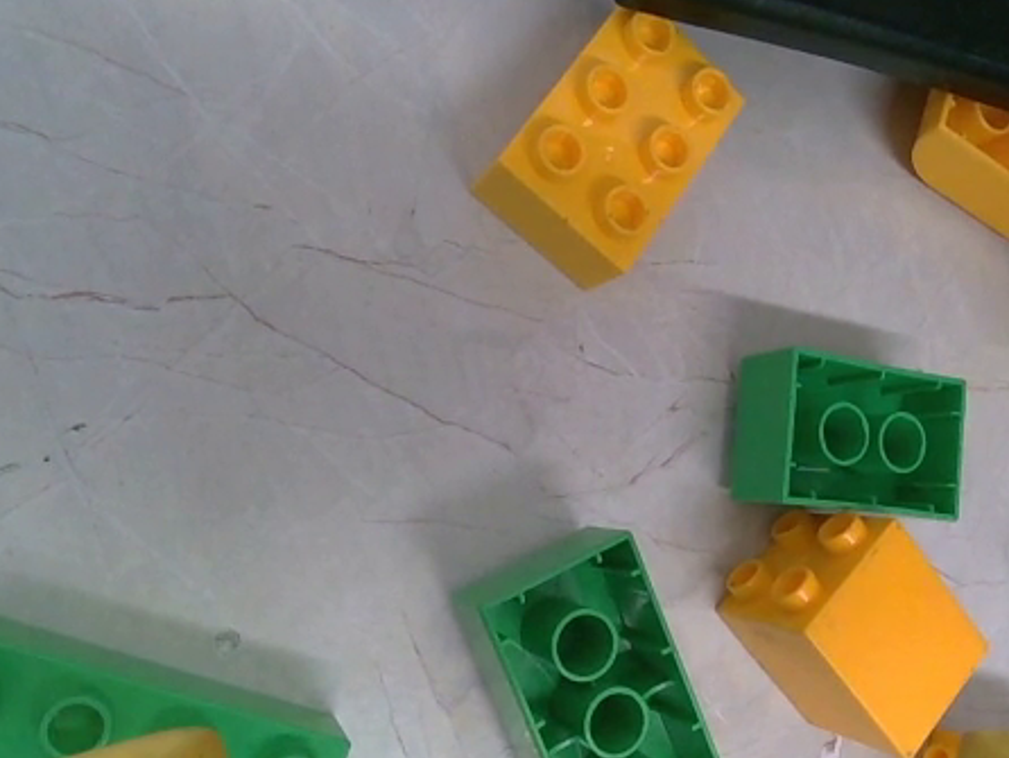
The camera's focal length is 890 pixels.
Question: Ignore everything else; how wide is the orange lego near x=847, y=612, in inches? No need to be exact. Write numbers in words.
Answer: Two inches

Question: From the camera, how far is the green lego near x=835, y=431, in inches? No need to be exact. Write numbers in words.
Answer: Eight inches

